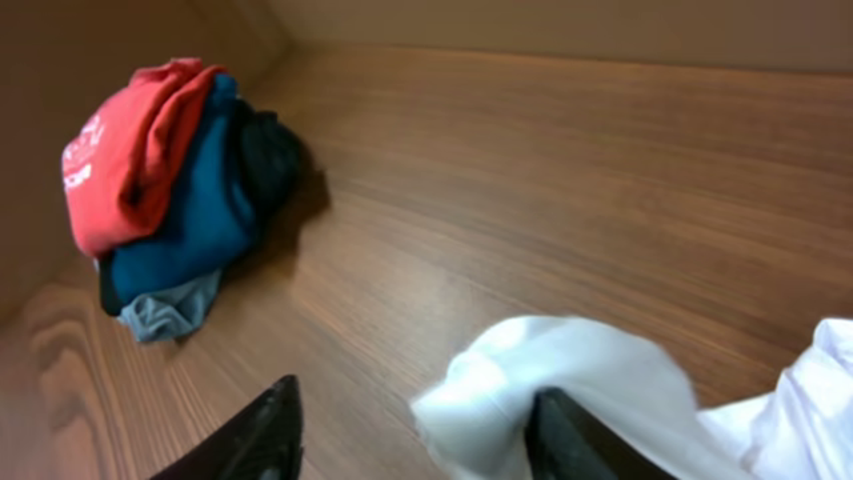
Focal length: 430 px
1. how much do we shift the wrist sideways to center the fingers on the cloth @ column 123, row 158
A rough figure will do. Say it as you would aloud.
Left twenty-eight centimetres.
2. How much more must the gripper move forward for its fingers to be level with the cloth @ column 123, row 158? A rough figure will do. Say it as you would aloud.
Thirty-three centimetres.
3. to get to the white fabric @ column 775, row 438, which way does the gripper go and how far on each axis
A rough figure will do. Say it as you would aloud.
Right eighteen centimetres / down eleven centimetres / forward nine centimetres.
